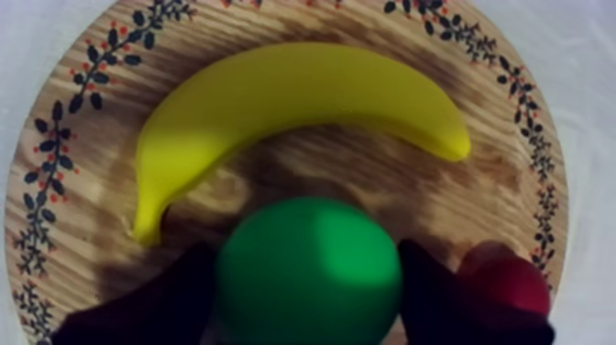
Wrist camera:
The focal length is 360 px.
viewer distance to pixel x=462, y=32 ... 167 mm.
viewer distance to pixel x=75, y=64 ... 123 mm.
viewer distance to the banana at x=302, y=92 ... 128 mm.
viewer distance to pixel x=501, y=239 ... 184 mm.
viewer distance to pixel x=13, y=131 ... 120 mm.
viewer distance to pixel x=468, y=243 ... 181 mm.
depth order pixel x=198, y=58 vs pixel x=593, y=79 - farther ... Pixel x=593, y=79.
